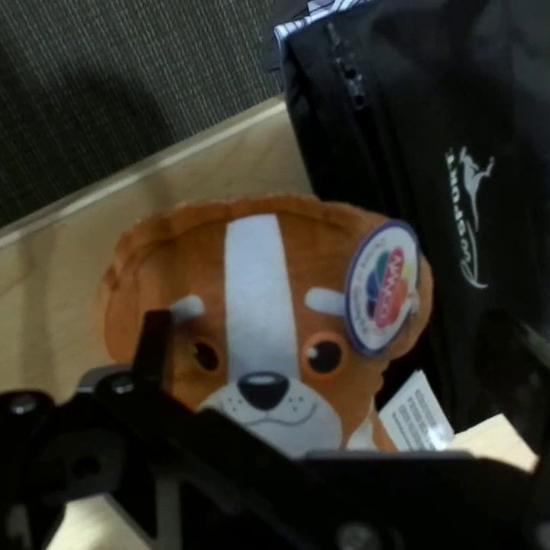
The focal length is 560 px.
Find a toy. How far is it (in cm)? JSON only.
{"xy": [237, 262], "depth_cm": 15.4}
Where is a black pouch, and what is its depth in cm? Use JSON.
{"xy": [428, 81], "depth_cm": 18.6}
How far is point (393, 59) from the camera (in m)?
0.178
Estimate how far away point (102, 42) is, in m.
0.901
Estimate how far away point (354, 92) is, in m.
0.174
